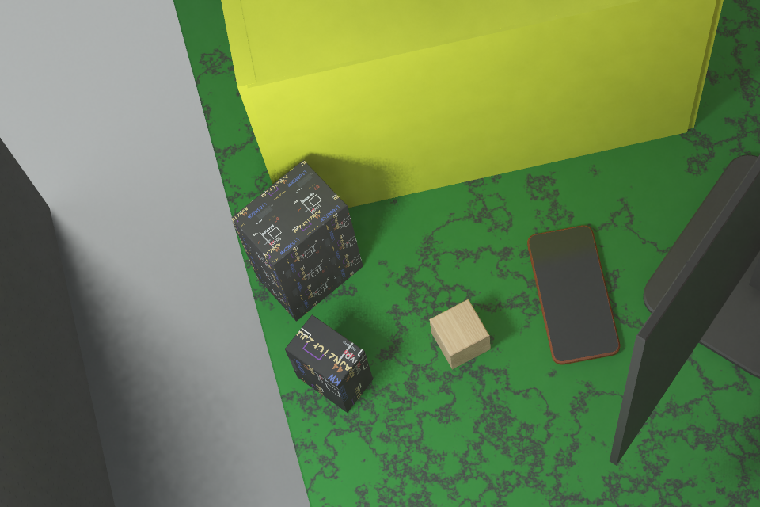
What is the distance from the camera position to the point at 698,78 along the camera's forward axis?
158.4 centimetres

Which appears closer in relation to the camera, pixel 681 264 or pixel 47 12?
pixel 681 264

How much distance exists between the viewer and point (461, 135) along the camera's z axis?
1.591m

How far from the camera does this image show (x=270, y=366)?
2.341 metres

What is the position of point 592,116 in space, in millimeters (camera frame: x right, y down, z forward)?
(227, -146, 1615)

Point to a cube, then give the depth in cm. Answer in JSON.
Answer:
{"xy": [460, 333], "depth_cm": 158.2}

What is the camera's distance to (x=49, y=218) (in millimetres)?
2448

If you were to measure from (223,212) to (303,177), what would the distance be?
933 millimetres

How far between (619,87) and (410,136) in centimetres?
22.2

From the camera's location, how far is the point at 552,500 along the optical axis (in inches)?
61.18

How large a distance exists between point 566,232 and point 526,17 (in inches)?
12.49

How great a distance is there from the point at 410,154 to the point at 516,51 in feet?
0.665

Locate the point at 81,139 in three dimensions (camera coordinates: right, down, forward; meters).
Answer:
(-0.496, -0.190, 2.521)

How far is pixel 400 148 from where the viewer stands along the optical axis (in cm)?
159.1

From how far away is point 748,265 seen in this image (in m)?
1.506

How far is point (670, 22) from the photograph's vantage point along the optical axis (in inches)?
57.59

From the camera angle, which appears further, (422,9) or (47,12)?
(47,12)

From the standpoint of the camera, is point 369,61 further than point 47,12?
No
